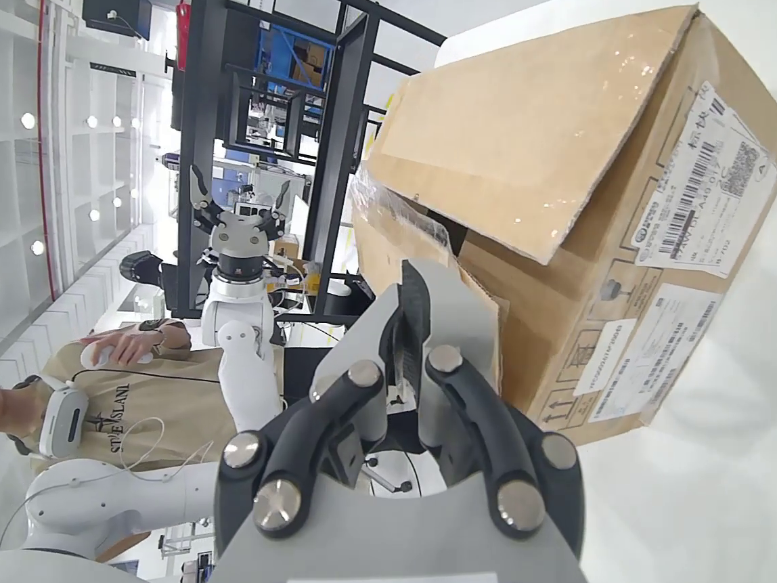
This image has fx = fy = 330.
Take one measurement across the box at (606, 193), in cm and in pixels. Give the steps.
Physical size ≈ 23.8 cm
Edge pixels: (517, 44), (696, 343)
Size in pixels = √((696 - 517)² + (343 - 44)²) = 348 px
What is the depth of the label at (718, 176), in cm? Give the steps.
Physical size ≈ 8.1 cm
Edge pixels: (677, 268), (743, 123)
Size in pixels = √((743 - 677)² + (268 - 123)²) = 159 px
Depth = focal length × physical size / size in pixels = 330 × 8.1 / 159 = 16.8 cm
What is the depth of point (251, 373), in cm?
49.0
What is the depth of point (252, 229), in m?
0.451
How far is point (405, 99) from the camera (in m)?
0.345
